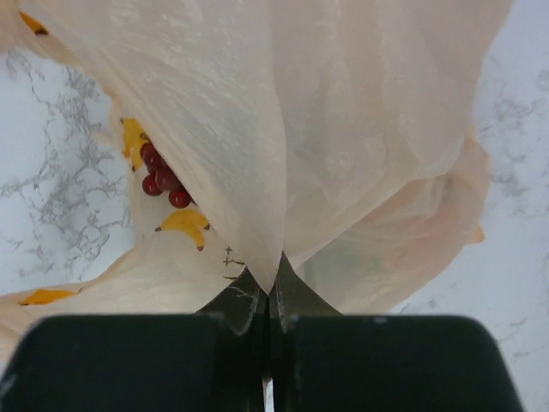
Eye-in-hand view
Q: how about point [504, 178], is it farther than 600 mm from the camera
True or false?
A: false
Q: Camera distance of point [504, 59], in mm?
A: 319 mm
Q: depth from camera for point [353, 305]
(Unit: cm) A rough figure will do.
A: 29 cm
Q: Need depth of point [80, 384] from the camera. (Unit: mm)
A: 30 mm
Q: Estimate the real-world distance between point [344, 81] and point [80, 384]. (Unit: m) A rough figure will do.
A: 0.26 m
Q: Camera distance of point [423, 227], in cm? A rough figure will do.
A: 29 cm
